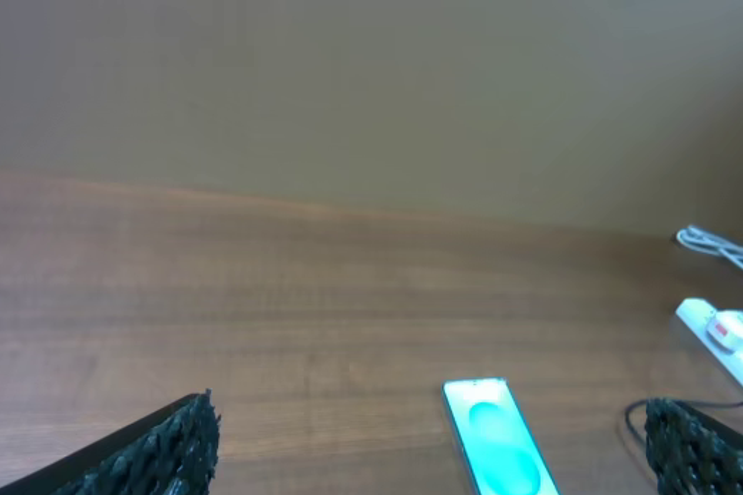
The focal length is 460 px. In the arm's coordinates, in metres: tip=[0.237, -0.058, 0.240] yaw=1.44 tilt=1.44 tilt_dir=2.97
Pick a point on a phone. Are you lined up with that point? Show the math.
Phone: at (512, 478)
Going straight down, the gripper lands: below the image
Error right in the image ≈ 0.131 m
Error up in the image ≈ 0.149 m
Image right, in the arm's axes = (cos(yaw), sin(yaw)) = (cos(1.44), sin(1.44)) = (0.130, 0.991)
Image up, in the arm's axes = (-sin(yaw), cos(yaw)) = (-0.991, 0.130)
Move = error right × image right + error up × image up = 0.131 × (0.130, 0.991) + 0.149 × (-0.991, 0.130) = (-0.131, 0.149) m
New position = tip + move = (0.237, -0.058) + (-0.131, 0.149) = (0.106, 0.091) m
Length of the move = √((-0.131)² + 0.149²) = 0.198 m
Lined up (within 0.02 m)? 0.198 ≥ 0.02, so no
